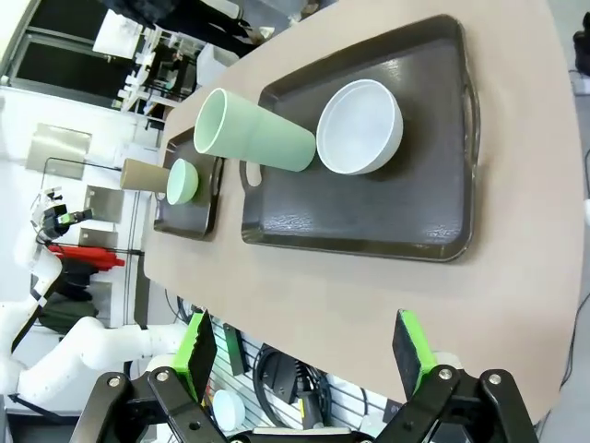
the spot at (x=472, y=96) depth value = 0.279 m
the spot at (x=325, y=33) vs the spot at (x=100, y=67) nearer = The spot at (x=325, y=33)
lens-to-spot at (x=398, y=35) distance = 0.366 m
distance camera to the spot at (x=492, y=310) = 0.277 m
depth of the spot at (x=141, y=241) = 3.847 m
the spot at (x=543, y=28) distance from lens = 0.241 m
